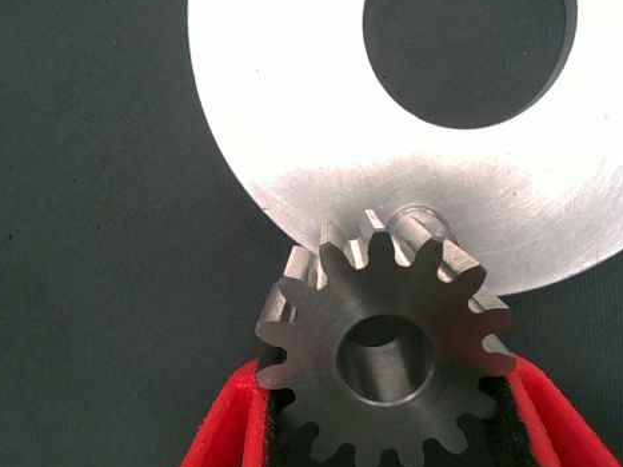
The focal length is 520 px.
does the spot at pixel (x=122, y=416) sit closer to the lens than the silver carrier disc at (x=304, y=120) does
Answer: no
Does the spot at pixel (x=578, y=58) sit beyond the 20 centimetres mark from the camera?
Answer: no
